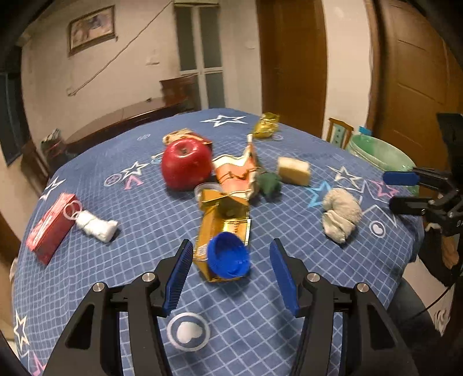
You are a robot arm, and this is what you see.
1. Suppose the frame were flipped horizontally; would the blue bottle cap at (229,256) then be leftward of the white wad at (97,225)? Format: JSON
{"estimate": "yes"}
2. With the camera looking straight north, which compass direction, west or east, leads from the yellow sponge toward the white wad at (97,225)? Format: JSON
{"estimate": "west"}
3. Suppose the gold wrapper and the blue bottle cap at (229,256) traded spots. Would the gold wrapper then be nearer the camera than the blue bottle cap at (229,256)? Format: JSON
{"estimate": "yes"}
4. If the image is cropped to the columns between its left edge and the red apple's center, is the gold wrapper's center inside the crop? Format: JSON
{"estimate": "no"}
5. Leaving out the nearer of the blue bottle cap at (229,256) and the gold wrapper to the camera, is the gold wrapper the one left? Format: JSON
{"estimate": "yes"}
